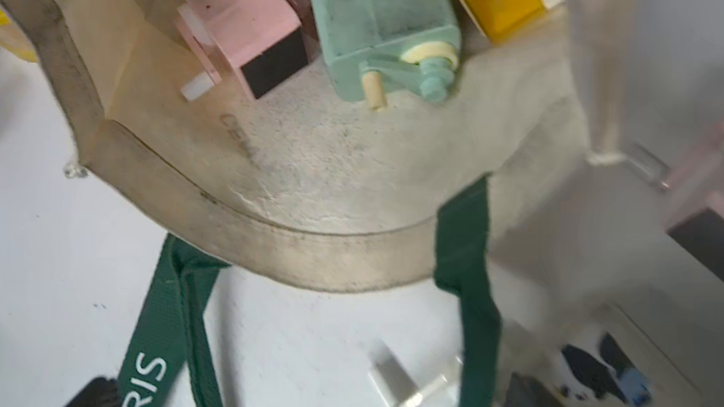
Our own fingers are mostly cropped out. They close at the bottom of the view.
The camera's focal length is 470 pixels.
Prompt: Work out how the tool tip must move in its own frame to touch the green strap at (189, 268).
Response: 73 mm to the left, then 97 mm down, then 147 mm forward

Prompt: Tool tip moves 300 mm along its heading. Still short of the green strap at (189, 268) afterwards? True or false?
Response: false

